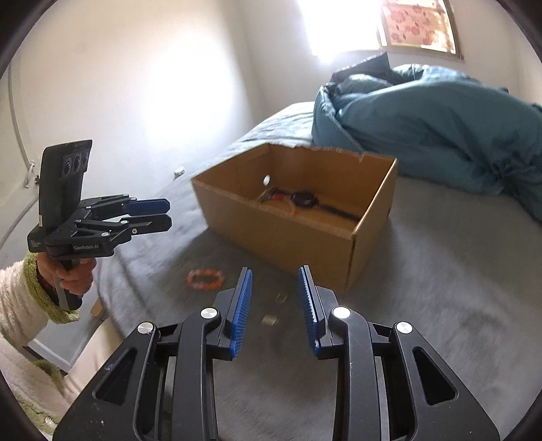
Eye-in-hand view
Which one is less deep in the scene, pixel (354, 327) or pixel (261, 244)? pixel (354, 327)
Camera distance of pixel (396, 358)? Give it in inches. 2.1 inches
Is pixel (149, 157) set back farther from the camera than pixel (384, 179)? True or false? true
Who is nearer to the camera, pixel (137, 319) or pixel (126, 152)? pixel (137, 319)
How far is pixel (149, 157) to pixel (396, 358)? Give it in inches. 60.4 inches
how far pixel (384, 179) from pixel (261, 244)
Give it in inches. 7.6 inches
